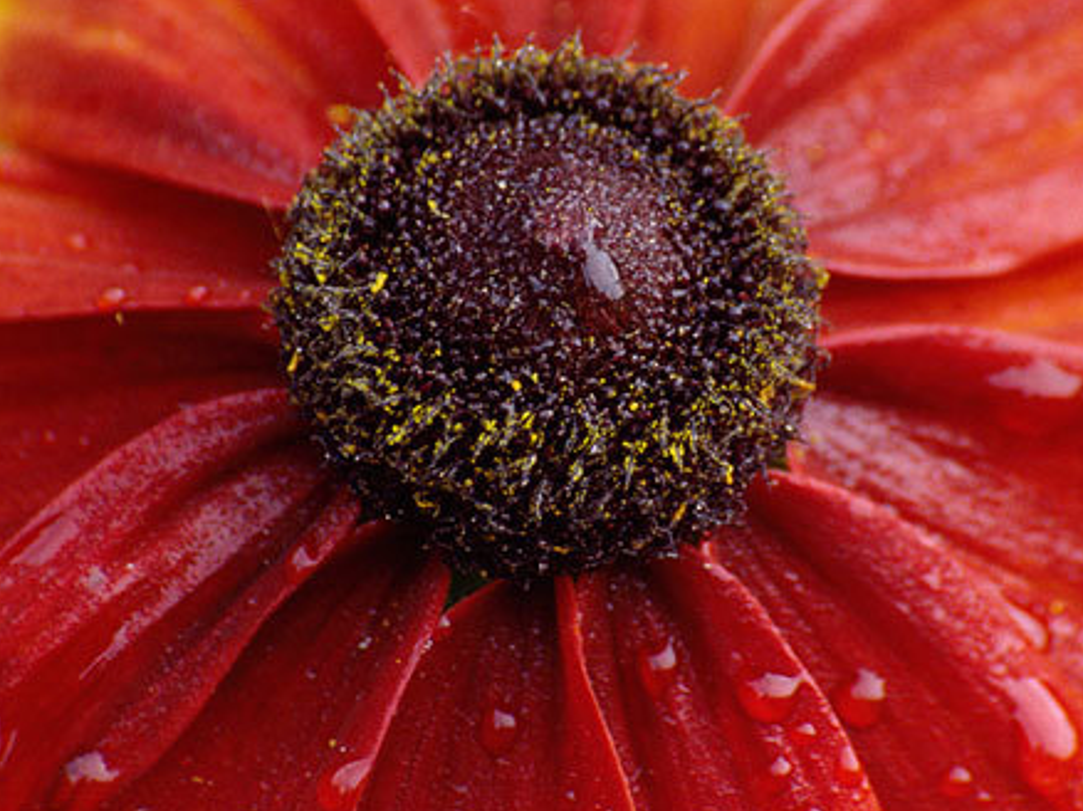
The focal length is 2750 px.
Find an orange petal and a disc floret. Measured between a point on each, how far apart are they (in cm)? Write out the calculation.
Orange petal: at (137, 48), depth ≈ 9.8 cm
Disc floret: at (545, 312), depth ≈ 8.6 cm
Difference in the image plane ≈ 1.8 cm
Depth difference = 9.8 - 8.6 = 1.2 cm
Straight-line distance = √(difference in the image plane² + depth difference²) = √(1.8² + 1.2²) = 2.2 cm
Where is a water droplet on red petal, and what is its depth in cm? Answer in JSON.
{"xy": [1044, 735], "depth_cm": 8.7}
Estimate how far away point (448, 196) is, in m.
0.09
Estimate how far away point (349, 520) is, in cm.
8.9
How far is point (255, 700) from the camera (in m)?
0.09
